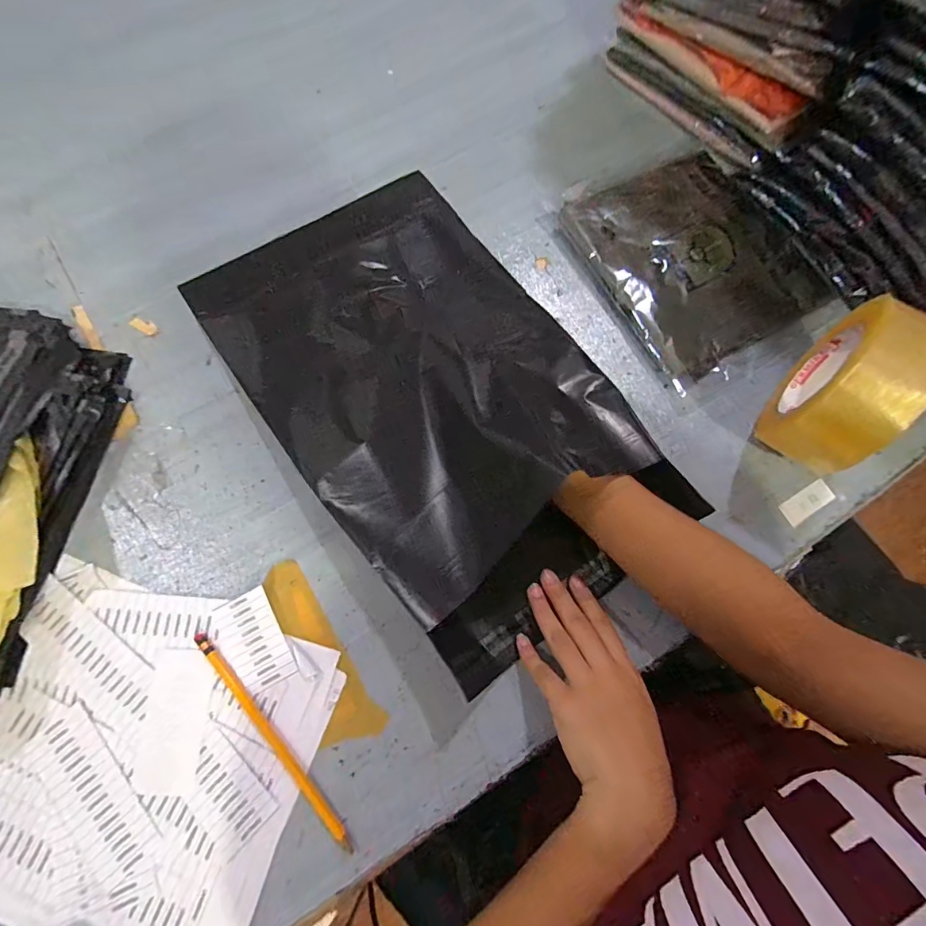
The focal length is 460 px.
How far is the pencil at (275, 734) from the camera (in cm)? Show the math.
Edge pixels: (198, 633), (350, 847)
Physical span parallel to the image plane ~ 19.1 cm
Apparent span = sqrt((350 - 198)**2 + (847 - 633)**2) = 262 px
Distance from the camera = focal length * physical span / apparent span = 460 * 19.1 / 262 = 33.5 cm
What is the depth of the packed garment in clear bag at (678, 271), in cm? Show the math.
Edge pixels: (632, 176), (750, 346)
Physical span parallel to the image plane ~ 20.8 cm
Apparent span = sqrt((750 - 632)**2 + (346 - 176)**2) = 207 px
Distance from the camera = focal length * physical span / apparent span = 460 * 20.8 / 207 = 46.2 cm
